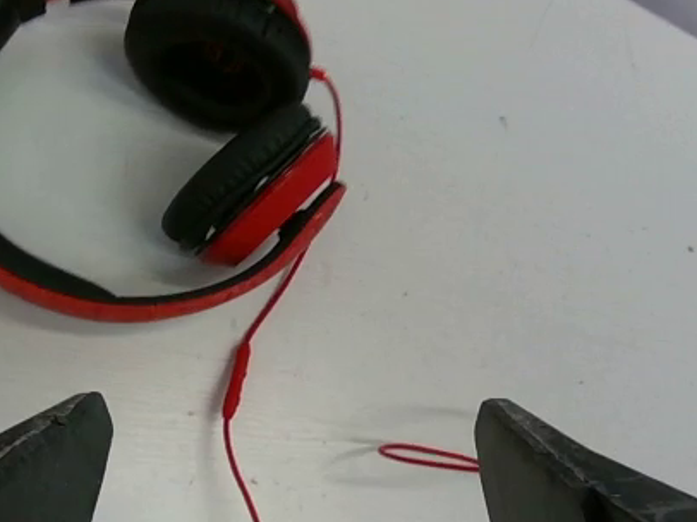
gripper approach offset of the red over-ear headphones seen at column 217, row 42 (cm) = 21.8
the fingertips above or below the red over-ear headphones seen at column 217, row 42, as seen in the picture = below
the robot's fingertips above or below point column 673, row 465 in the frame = above
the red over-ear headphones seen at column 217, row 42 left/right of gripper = left
